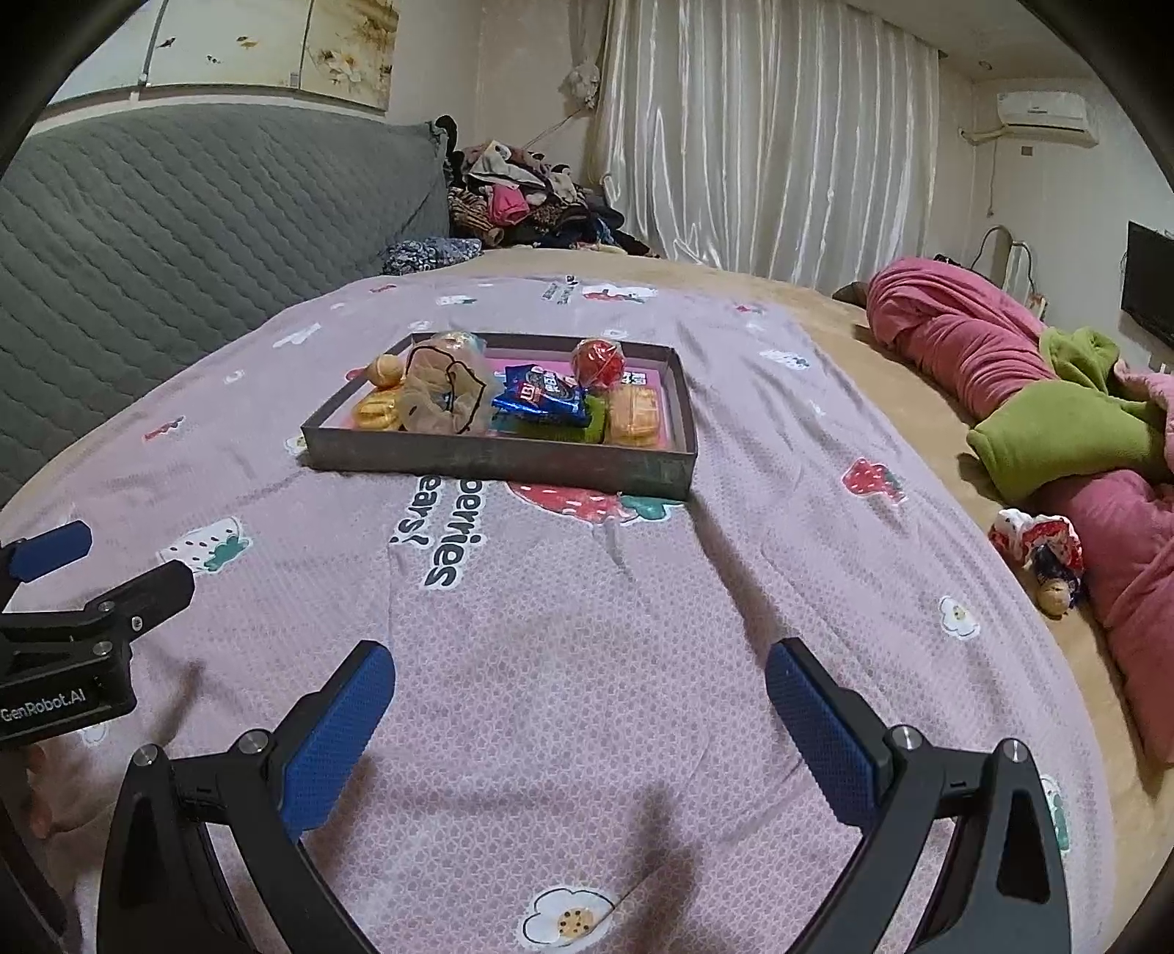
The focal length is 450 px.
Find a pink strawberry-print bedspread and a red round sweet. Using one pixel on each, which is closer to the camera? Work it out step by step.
Pink strawberry-print bedspread: pixel (588, 588), depth ≈ 22.4 cm
Red round sweet: pixel (600, 362), depth ≈ 39.3 cm
Depths: 22.4 < 39.3
Closer to the camera: pink strawberry-print bedspread
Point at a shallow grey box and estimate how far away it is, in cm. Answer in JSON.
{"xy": [507, 459], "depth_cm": 30.5}
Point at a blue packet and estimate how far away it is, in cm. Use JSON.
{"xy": [544, 397], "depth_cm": 32.3}
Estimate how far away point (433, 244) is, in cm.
123.8
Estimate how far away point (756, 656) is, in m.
0.194
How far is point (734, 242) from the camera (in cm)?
216.0
